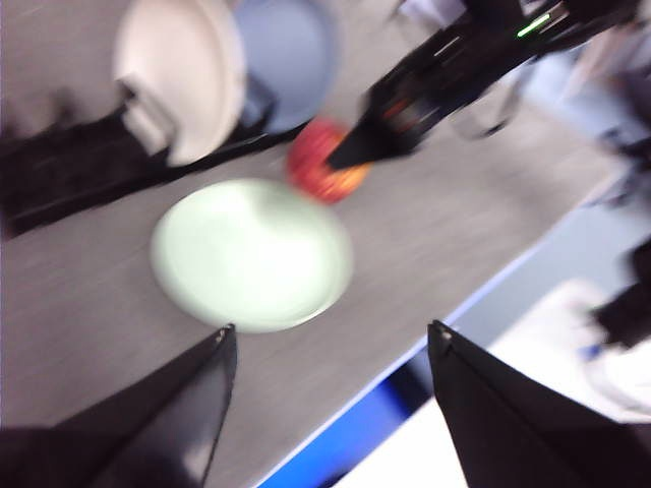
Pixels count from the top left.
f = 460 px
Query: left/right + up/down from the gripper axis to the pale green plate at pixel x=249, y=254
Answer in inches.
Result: Left 3.7 inches, down 4.7 inches.
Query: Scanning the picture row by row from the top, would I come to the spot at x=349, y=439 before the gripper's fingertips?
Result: No.
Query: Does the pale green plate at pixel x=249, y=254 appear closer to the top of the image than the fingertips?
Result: Yes.
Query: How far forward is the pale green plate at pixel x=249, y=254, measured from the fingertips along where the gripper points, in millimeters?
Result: Around 363 millimeters.
